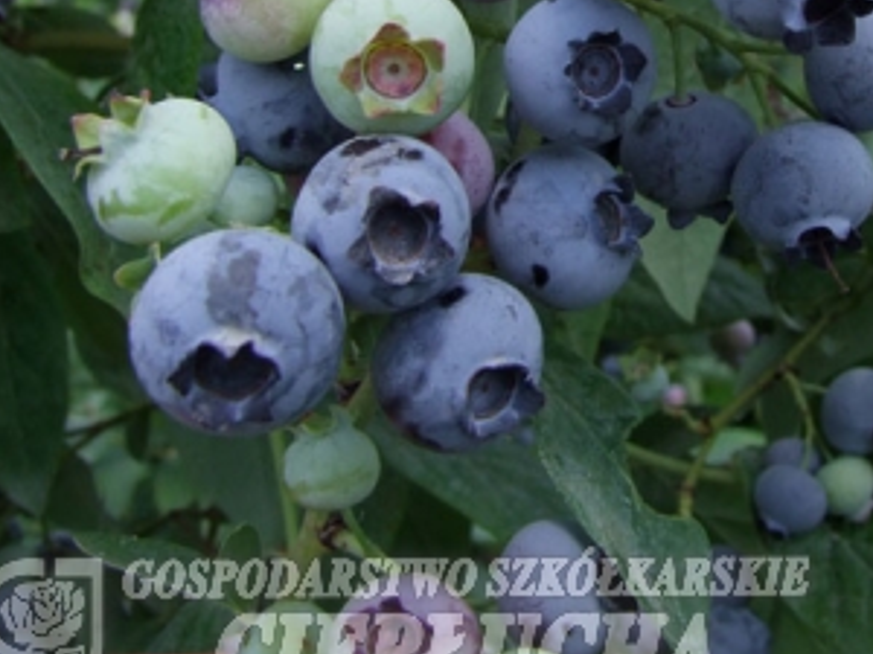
1. Need the closer of the surface at [848, 138] and the blueberry seen at [237, 332] to the camera.
A) the blueberry seen at [237, 332] B) the surface at [848, 138]
A
2. Kindly provide the distance between the surface at [245, 370] and the blueberry seen at [237, 332]. Use cm.
0.4 cm
3. How far are the surface at [781, 167] and the surface at [589, 222] from each other (cm)?
2.3 cm
4. camera to the surface at [589, 222] distance pls
A) 21.4 cm B) 10.1 cm C) 4.7 cm D) 45.5 cm
A
5. What's the depth to the surface at [781, 167]?
A) 50.5 cm B) 75.2 cm C) 22.7 cm D) 33.9 cm
C
6. Range to the surface at [245, 370]?
A) 37.5 cm B) 19.2 cm C) 9.8 cm D) 5.0 cm
B
